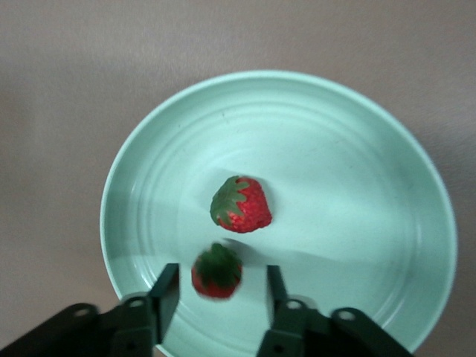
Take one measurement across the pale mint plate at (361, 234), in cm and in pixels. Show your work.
Real span ≈ 19.0 cm
Edge pixels: (100, 219), (451, 206)
Apparent span = √((451 - 100)² + (219 - 206)²) = 351 px
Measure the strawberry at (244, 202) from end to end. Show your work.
Real span ≈ 3.1 cm
Edge pixels: (210, 214), (264, 196)
Apparent span = √((264 - 210)² + (214 - 196)²) = 57 px
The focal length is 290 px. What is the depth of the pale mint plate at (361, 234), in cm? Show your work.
Distance = focal length · real span / apparent span = 290 · 19.0 / 351 = 15.7 cm
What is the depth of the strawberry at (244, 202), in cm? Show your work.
Distance = focal length · real span / apparent span = 290 · 3.1 / 57 = 15.8 cm
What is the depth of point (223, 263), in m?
0.175
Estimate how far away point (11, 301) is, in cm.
24.1
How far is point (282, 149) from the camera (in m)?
0.163
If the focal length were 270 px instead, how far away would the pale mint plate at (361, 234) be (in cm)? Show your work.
Distance = focal length · real span / apparent span = 270 · 19.0 / 351 = 14.6 cm
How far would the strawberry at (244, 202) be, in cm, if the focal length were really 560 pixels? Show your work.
Distance = focal length · real span / apparent span = 560 · 3.1 / 57 = 30.5 cm
